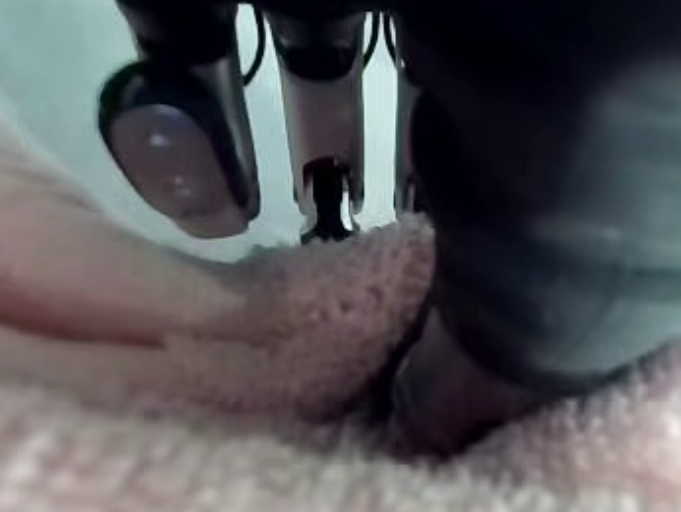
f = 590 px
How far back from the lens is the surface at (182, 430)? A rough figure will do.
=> Approximately 8 centimetres.
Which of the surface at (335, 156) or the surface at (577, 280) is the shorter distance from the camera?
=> The surface at (577, 280).
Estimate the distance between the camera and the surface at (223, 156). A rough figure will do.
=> Approximately 11 centimetres.
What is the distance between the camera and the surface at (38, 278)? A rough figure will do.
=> Approximately 10 centimetres.
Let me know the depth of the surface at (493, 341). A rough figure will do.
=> Approximately 8 centimetres.
